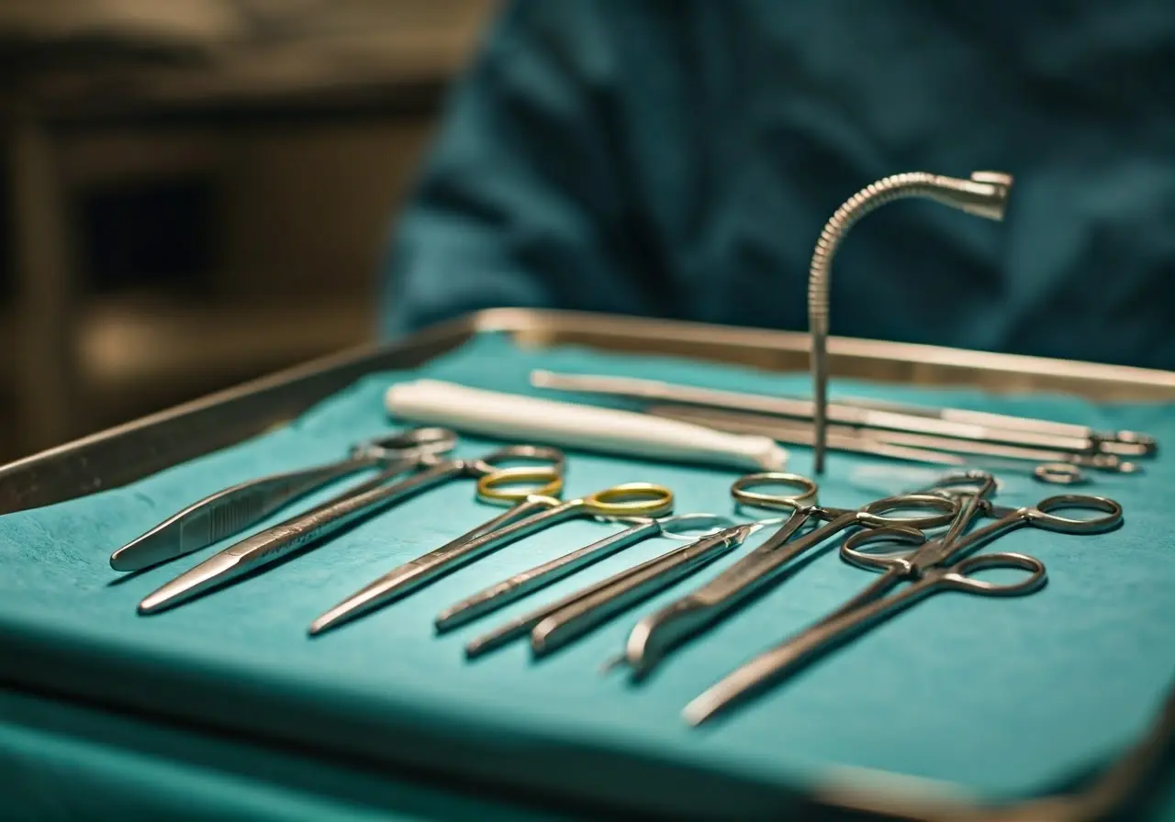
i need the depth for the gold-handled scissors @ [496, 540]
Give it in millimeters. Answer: Around 673 millimeters
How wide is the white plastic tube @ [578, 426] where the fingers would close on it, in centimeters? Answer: Around 1.6 centimeters
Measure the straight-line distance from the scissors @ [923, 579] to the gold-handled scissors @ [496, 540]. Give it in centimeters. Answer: Around 14.7 centimeters
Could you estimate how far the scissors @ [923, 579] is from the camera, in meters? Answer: Around 0.634 meters
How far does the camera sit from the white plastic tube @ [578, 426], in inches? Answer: Around 31.0 inches
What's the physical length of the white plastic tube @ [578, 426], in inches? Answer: Around 6.5 inches
